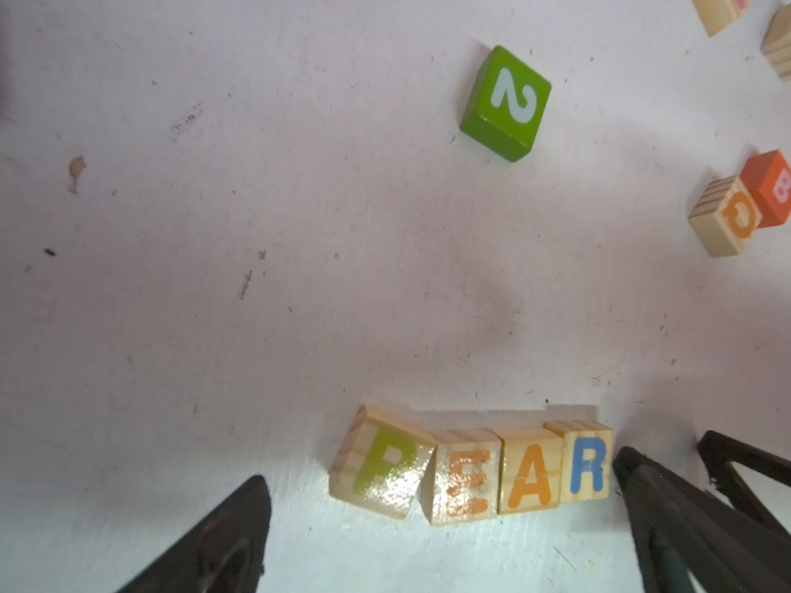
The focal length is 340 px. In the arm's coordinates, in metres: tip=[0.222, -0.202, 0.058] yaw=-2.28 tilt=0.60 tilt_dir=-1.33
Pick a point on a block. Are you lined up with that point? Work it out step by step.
Block: pixel (387, 450)
Where the gripper would land if lowered vertically: (400, 447)
Error right in the picture: about -0.005 m
Error up in the picture: about 0.000 m
Picture right, in the arm's axes = (cos(yaw), sin(yaw)) = (cos(-2.28), sin(-2.28)) = (-0.651, -0.759)
Picture up, in the arm's axes = (-sin(yaw), cos(yaw)) = (0.759, -0.651)
Move = error right * picture right + error up * picture up = -0.005 * (-0.651, -0.759) + 0.000 * (0.759, -0.651) = (0.003, 0.004) m
Target = tip + move = (0.222, -0.202) + (0.003, 0.004) = (0.225, -0.198) m
Distance to move = sqrt(0.003^2 + 0.004^2) = 0.005 m
Lined up (within 0.02 m)? 0.005 < 0.02, so yes
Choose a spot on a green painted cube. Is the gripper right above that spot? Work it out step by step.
Green painted cube: pixel (503, 116)
Where the gripper would land if lowered vertically: (400, 447)
Error right in the picture: about 0.042 m
Error up in the picture: about 0.120 m
Picture right, in the arm's axes = (cos(yaw), sin(yaw)) = (cos(-2.28), sin(-2.28)) = (-0.651, -0.759)
Picture up, in the arm's axes = (-sin(yaw), cos(yaw)) = (0.759, -0.651)
Move = error right * picture right + error up * picture up = 0.042 * (-0.651, -0.759) + 0.120 * (0.759, -0.651) = (0.064, -0.110) m
Target = tip + move = (0.222, -0.202) + (0.064, -0.110) = (0.286, -0.312) m
Distance to move = sqrt(0.064^2 + (-0.110)^2) = 0.127 m
Lined up (within 0.02 m)? 0.127 >= 0.02, so no
